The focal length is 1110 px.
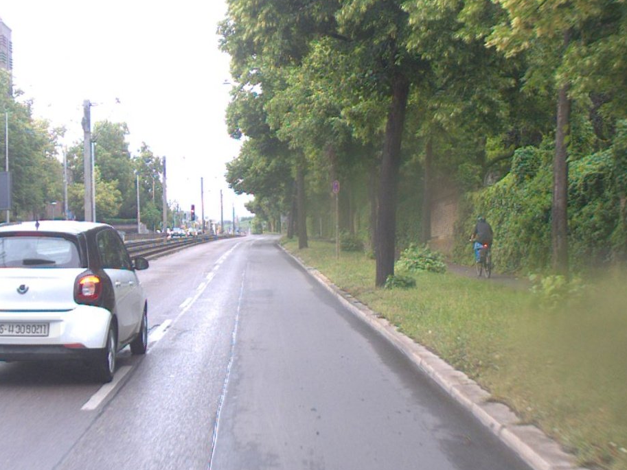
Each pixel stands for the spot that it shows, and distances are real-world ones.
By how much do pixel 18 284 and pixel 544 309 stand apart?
8.38m

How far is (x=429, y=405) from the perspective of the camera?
9616 mm

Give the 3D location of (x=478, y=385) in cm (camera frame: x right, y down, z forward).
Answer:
(149, 129, 1007)

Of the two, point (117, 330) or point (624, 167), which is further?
point (624, 167)

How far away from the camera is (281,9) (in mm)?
20790

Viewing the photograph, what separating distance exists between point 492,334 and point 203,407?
463 cm

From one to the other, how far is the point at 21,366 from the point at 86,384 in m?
0.61

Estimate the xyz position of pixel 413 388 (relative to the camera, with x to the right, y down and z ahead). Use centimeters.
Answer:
(95, 140, 1060)

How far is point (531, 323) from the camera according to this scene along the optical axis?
1385cm

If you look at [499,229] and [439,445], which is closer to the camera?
[439,445]

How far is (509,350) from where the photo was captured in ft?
37.5

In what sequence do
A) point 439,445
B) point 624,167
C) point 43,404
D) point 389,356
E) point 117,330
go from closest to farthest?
1. point 439,445
2. point 43,404
3. point 117,330
4. point 389,356
5. point 624,167

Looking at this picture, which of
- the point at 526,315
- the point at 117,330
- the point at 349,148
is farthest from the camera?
the point at 349,148

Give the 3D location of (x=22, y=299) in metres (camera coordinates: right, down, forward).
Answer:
(-2.57, 0.54, 9.73)

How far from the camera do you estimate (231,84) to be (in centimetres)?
5735

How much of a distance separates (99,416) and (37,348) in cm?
116

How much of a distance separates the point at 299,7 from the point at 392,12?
2765 mm

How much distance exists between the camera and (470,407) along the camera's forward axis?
31.1ft

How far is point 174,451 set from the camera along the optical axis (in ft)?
24.8

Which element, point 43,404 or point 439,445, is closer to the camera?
point 439,445

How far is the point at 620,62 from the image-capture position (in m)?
14.6

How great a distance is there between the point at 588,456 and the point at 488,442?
1231mm

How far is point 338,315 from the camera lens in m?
19.3
